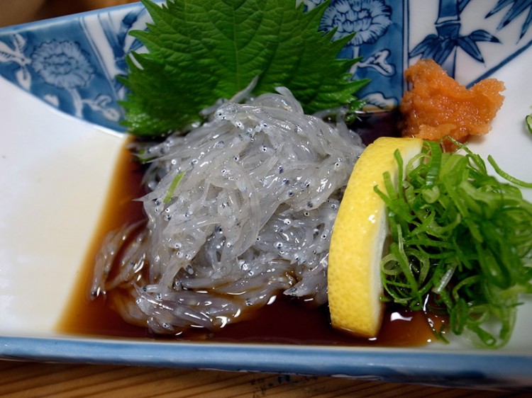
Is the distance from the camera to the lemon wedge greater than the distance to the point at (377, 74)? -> No
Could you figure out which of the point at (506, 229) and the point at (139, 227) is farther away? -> The point at (139, 227)
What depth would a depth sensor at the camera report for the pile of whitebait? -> About 6.4 in
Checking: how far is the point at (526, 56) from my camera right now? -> About 7.0 in
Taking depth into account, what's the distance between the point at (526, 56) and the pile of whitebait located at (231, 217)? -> About 3.5 in
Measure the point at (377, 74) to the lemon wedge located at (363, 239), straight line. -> About 2.6 in
